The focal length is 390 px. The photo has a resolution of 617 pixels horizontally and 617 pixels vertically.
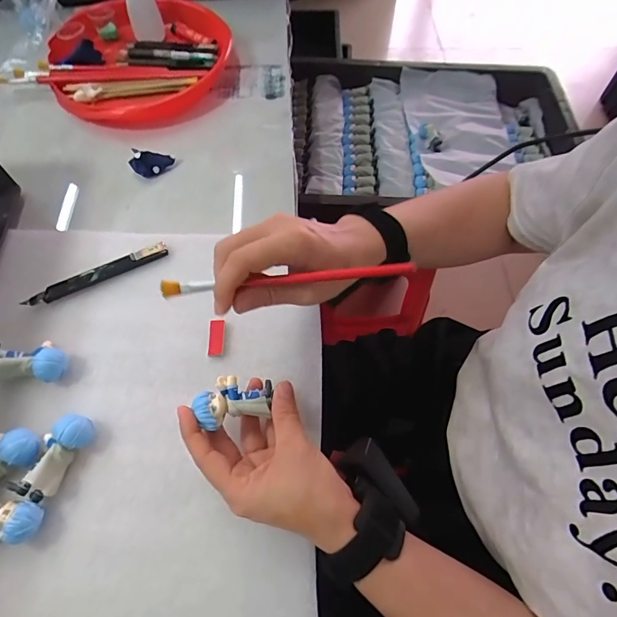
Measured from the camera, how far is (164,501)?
0.30m

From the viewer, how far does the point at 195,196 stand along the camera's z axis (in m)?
0.46

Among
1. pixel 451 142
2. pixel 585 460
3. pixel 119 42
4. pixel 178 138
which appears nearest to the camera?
pixel 585 460

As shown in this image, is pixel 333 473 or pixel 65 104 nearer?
pixel 333 473

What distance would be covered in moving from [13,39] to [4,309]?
1.591ft

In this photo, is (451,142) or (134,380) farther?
(451,142)

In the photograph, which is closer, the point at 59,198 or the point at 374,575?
the point at 374,575

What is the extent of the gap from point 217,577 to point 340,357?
32.6 cm

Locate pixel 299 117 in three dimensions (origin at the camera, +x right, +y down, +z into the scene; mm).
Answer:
(-18, -384, 792)

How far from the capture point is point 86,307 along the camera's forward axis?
375 millimetres

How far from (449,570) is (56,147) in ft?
1.95

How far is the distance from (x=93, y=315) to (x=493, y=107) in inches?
32.40

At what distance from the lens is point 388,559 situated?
10.00 inches

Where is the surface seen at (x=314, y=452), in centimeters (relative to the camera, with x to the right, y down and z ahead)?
(0.4, 9.8, 26.8)

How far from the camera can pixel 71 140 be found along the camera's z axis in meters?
0.49

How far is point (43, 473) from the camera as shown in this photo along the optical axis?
291 mm

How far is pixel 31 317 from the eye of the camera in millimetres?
370

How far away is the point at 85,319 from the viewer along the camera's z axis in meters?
0.37

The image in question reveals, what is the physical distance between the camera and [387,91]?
2.717 ft

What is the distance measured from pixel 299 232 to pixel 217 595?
0.835 ft

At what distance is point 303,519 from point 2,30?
0.81m

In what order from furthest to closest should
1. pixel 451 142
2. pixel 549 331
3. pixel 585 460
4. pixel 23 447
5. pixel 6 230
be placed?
pixel 451 142
pixel 6 230
pixel 23 447
pixel 549 331
pixel 585 460

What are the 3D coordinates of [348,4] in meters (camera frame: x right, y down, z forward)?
(0.233, -1.783, 2.310)
